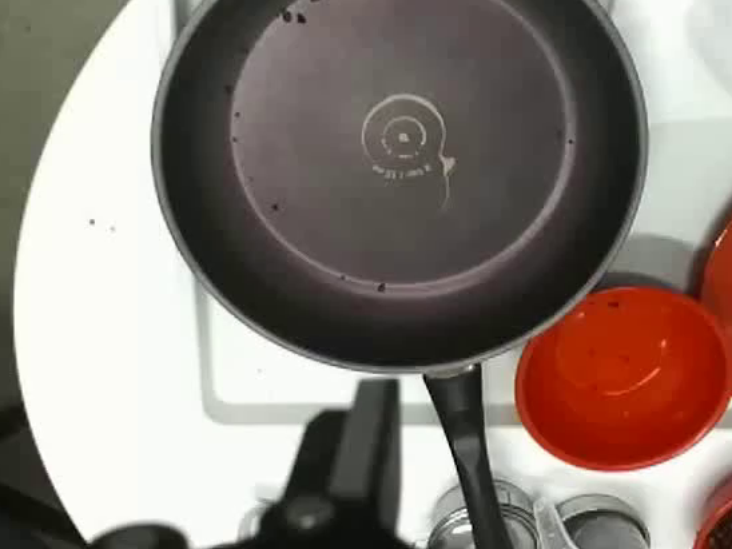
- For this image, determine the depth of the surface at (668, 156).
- I'd estimate 673 mm.
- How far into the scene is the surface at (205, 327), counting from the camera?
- Looks like 759 mm.
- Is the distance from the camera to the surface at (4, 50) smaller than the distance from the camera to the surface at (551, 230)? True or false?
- False.
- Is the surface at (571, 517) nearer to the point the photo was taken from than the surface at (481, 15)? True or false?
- False.
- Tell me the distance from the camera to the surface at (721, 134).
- The camera is 664 mm from the surface at (721, 134).
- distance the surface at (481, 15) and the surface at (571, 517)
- ~434 mm
